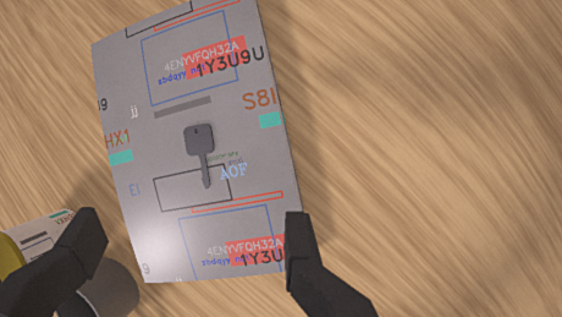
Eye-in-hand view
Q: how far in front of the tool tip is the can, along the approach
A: Only counting the approach direction, the can is forward of the fingertip plane by 6.0 centimeters.
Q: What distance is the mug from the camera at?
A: Relative to the camera, the mug sits at a depth of 26.3 centimeters.
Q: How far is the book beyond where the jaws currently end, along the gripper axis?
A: Moving straight along its axis, the tool tip reaches the level of the book after 14.6 centimeters.
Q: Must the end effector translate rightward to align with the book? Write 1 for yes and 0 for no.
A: 0
